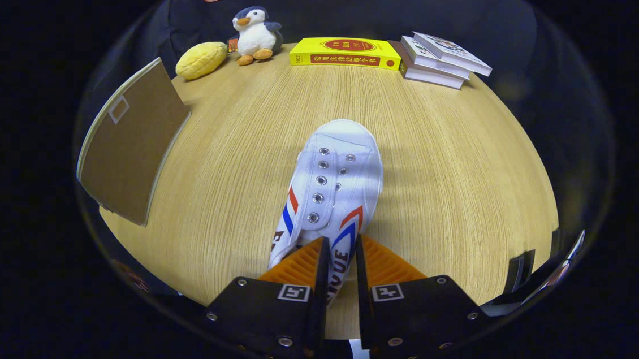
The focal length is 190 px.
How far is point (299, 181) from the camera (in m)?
0.146
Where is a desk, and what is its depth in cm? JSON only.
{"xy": [455, 167], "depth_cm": 21.1}
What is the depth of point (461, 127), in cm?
25.8
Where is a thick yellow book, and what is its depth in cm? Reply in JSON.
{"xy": [345, 52], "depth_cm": 34.4}
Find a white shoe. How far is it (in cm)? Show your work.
Pixel: (331, 189)
Opposite edges: (287, 195), (370, 221)
Apparent span = √((370 − 287)² + (221 − 195)²) = 87 px
Actual span ≈ 7.0 cm
Distance from the camera = focal length × actual span ÷ apparent span = 190 × 7.0 ÷ 87 = 15.3 cm
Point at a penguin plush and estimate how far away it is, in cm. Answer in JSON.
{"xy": [255, 34], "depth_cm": 33.3}
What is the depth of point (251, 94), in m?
0.301
